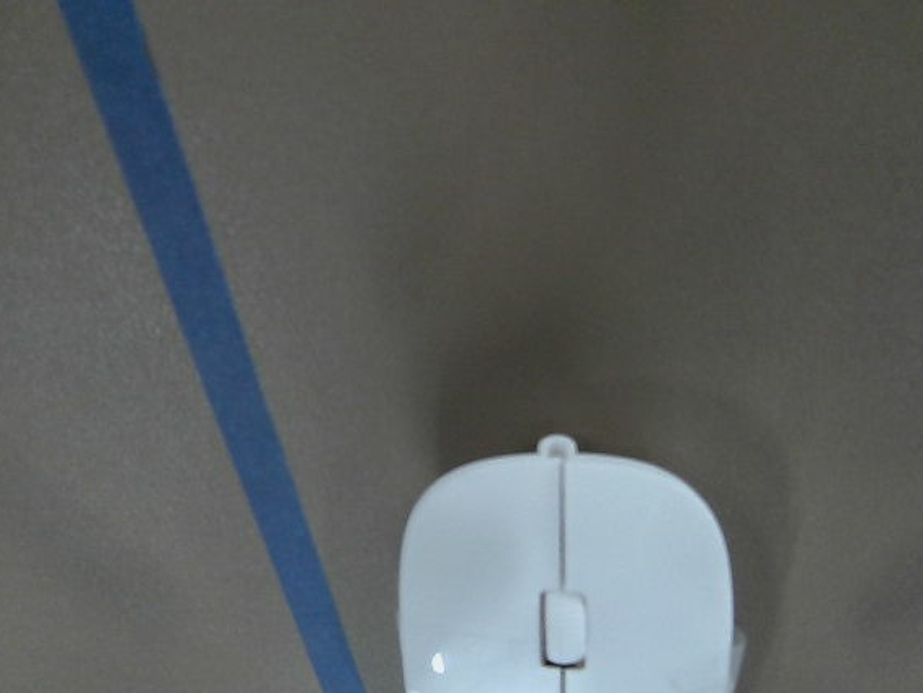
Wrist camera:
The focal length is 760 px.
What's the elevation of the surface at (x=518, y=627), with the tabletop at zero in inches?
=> 0.9 inches
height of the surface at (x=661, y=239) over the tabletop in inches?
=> 0.0 inches
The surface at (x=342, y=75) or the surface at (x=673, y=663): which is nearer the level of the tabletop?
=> the surface at (x=342, y=75)
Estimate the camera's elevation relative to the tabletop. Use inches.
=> 4.4 inches
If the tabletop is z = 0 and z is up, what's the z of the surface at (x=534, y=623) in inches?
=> 0.9 inches
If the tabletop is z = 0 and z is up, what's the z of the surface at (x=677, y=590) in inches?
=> 0.8 inches
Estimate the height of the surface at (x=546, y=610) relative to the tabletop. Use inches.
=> 0.8 inches
